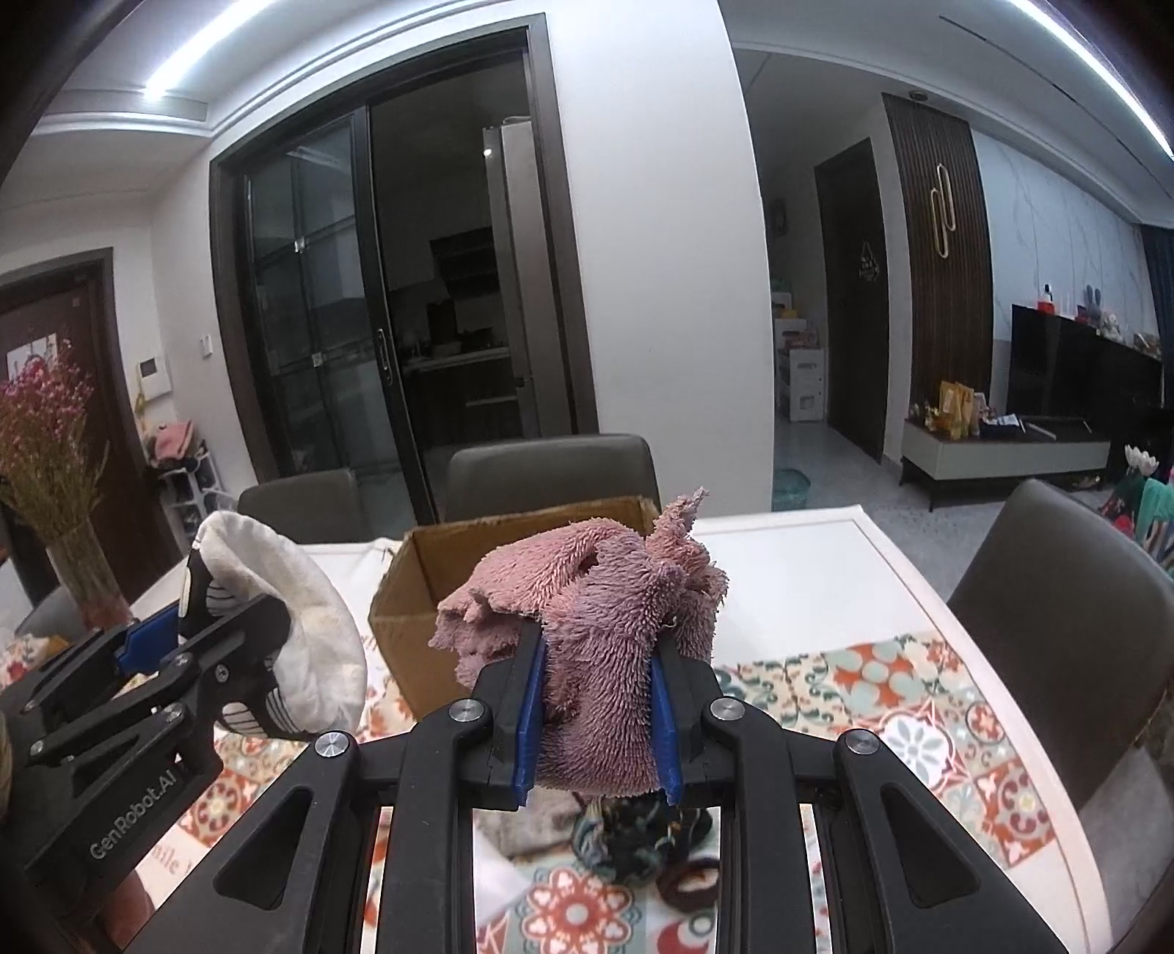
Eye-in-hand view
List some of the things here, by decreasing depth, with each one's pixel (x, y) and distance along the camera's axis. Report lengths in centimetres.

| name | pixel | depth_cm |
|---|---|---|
| teal trash bin | [791, 487] | 180.7 |
| gray chair | [323, 507] | 77.9 |
| gray chair | [518, 476] | 76.6 |
| cardboard box | [432, 561] | 42.4 |
| dark patterned cloth | [631, 841] | 22.6 |

